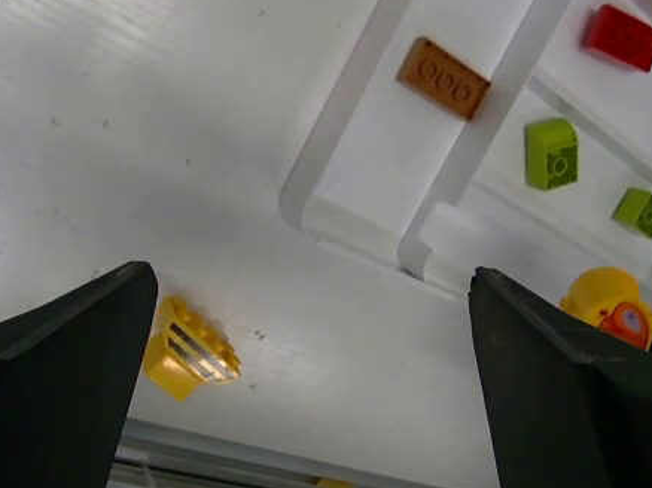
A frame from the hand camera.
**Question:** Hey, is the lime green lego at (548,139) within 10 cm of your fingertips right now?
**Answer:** nope

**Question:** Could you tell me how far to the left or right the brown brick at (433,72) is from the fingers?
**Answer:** 7 cm to the right

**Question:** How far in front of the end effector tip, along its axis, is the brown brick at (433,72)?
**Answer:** 24 cm

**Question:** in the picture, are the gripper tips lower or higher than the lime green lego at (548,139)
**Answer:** lower

